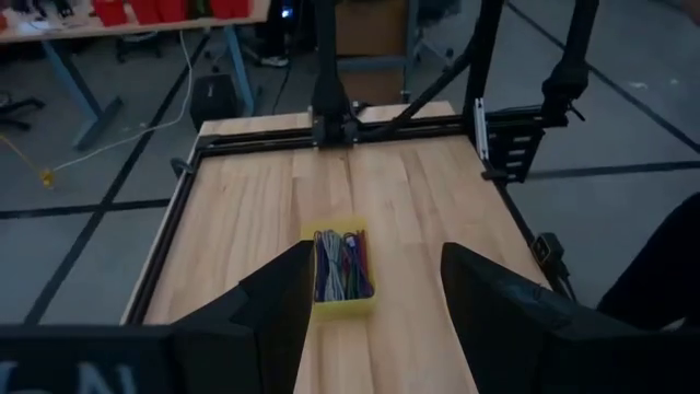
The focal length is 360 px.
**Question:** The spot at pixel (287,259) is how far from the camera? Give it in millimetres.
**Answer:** 90 millimetres.

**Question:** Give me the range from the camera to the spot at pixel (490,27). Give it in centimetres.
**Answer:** 78.1 centimetres.

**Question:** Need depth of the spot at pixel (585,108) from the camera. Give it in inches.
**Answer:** 108.1 inches.

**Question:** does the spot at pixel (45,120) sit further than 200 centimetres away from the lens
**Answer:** Yes.

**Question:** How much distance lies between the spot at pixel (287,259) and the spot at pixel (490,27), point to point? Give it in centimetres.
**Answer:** 86.0 centimetres.

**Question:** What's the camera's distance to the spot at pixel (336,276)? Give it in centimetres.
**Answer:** 62.8 centimetres.

